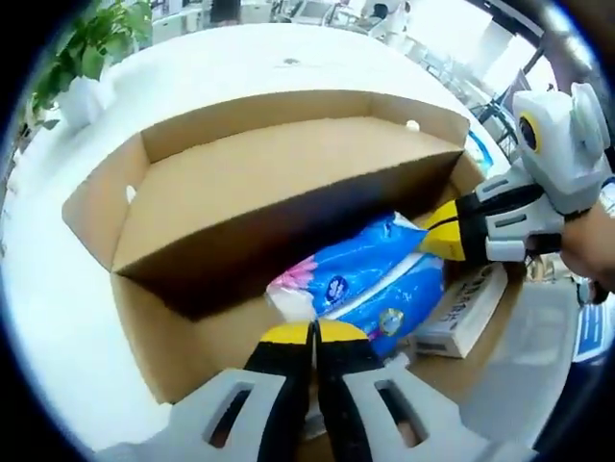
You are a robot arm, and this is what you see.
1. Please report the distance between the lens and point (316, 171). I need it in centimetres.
around 10.7 cm
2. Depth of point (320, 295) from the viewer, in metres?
around 0.124 m
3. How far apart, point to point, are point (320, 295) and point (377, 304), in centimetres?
around 3.9 cm
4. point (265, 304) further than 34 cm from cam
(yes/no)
no
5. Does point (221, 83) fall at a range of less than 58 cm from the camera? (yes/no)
yes
